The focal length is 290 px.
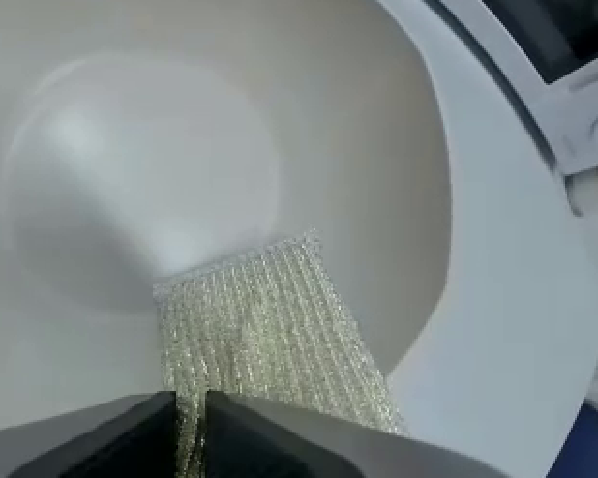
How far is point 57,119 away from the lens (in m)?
0.13

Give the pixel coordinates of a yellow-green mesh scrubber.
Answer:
(273, 333)

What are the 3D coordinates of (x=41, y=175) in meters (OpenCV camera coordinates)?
(-0.153, -0.043, 0.130)

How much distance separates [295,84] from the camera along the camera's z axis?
18.3cm

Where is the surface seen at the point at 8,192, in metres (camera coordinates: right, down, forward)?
(-0.174, -0.032, 0.120)

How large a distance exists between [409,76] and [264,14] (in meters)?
0.10

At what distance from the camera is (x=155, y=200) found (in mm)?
162

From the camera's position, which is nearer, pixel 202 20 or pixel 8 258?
pixel 8 258

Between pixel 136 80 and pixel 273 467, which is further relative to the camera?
pixel 136 80

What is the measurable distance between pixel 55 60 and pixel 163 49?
75 mm

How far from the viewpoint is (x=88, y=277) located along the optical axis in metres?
0.14

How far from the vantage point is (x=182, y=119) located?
172mm

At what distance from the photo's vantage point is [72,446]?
0.05m

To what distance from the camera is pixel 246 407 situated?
9.0cm

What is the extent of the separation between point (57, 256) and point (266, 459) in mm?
159

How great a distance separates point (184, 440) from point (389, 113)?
0.19 m

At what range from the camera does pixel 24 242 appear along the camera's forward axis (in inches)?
4.90
